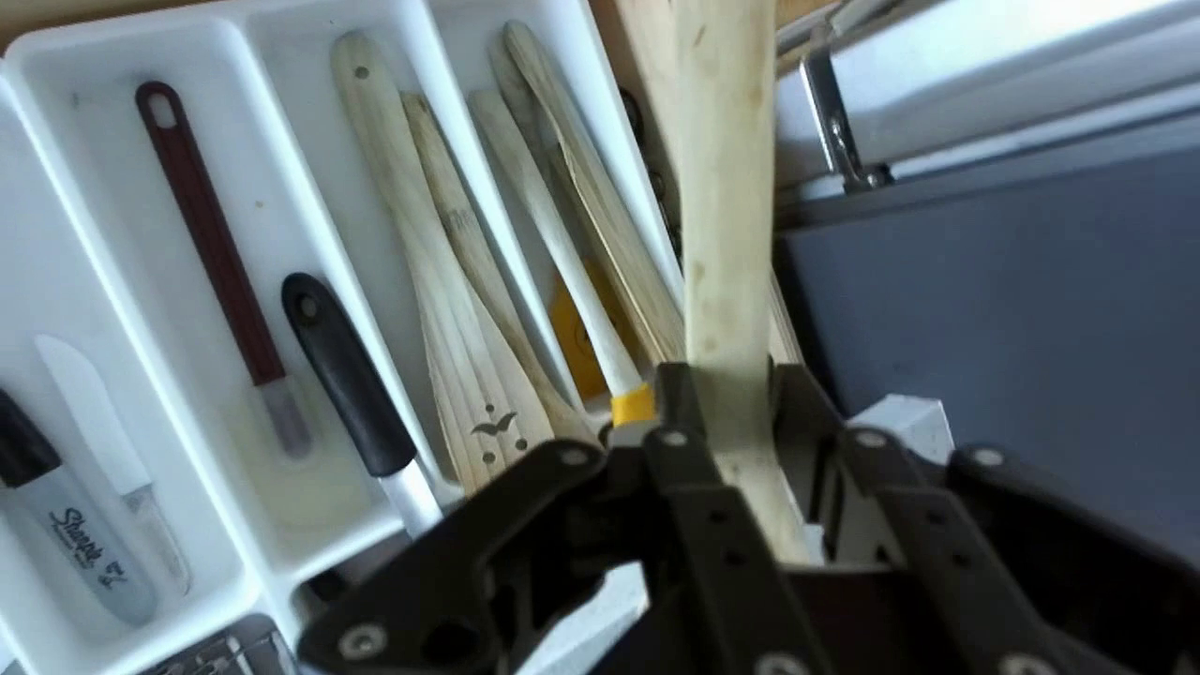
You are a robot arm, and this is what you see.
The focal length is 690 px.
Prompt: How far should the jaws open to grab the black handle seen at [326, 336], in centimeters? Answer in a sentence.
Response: The estimated width of the black handle seen at [326, 336] is 2.7 centimeters.

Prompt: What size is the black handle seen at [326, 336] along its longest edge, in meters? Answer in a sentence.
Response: The true length of the black handle seen at [326, 336], not its pixel size, is 0.121 meters.

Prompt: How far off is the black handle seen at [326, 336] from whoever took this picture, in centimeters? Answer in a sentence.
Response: The depth of the black handle seen at [326, 336] is 37.0 centimeters.

